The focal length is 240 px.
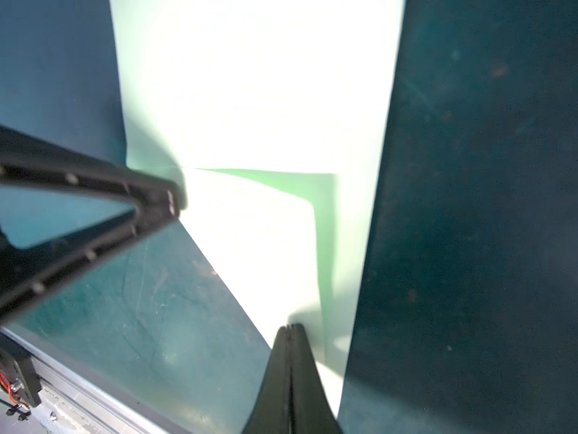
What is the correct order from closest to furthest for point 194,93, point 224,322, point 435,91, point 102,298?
point 435,91
point 194,93
point 224,322
point 102,298

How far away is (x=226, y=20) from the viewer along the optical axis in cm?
6.9

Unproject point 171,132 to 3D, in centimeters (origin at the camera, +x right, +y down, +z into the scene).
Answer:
(-4.5, -3.1, 9.1)

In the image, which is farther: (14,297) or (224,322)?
(224,322)

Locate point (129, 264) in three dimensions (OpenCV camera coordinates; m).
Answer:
(-0.086, 0.024, 0.131)

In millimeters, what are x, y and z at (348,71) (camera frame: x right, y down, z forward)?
(15, -36, 62)

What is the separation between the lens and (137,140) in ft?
0.328

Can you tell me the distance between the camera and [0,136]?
62mm

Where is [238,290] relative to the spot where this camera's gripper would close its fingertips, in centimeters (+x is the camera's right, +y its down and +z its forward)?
(-1.9, -1.6, 0.8)

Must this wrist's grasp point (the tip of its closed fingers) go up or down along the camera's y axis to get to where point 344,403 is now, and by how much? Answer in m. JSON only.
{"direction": "down", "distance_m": 0.024}

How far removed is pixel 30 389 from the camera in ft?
0.854

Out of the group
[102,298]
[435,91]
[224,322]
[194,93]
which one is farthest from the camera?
[102,298]

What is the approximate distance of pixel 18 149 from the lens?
64mm

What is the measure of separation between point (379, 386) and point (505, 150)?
0.082 metres

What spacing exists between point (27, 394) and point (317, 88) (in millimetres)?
402

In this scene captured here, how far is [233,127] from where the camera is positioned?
0.263ft

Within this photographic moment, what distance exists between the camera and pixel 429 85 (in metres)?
0.057

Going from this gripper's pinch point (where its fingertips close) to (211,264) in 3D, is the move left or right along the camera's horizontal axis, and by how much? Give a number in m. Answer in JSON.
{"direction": "left", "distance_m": 0.031}

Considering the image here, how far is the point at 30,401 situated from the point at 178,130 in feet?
1.197

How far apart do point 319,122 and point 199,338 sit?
0.115m

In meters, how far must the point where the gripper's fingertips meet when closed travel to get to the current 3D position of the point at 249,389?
0.046

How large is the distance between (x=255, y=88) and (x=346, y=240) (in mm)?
53

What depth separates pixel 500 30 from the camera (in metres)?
0.050

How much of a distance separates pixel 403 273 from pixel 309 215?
3.3 centimetres

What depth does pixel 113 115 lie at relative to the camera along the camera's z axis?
10.0 cm

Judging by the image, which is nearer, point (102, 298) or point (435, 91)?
point (435, 91)

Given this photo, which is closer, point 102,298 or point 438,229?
point 438,229
